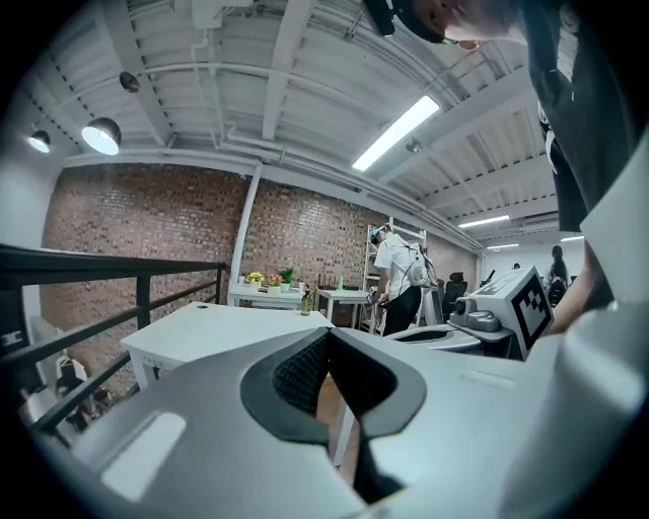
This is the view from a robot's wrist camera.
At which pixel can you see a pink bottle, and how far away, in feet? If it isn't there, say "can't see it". can't see it
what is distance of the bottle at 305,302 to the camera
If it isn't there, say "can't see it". 2.7 feet
